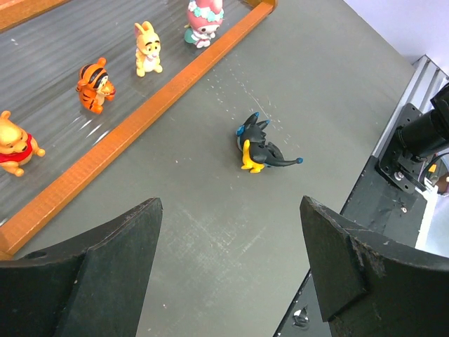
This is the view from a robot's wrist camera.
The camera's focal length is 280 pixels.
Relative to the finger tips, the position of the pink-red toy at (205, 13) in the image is higher.
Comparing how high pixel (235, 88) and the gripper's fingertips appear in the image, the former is higher.
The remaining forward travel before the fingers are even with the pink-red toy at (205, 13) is 25.2 centimeters.
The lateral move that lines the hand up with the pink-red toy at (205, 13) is 2.9 centimeters left.
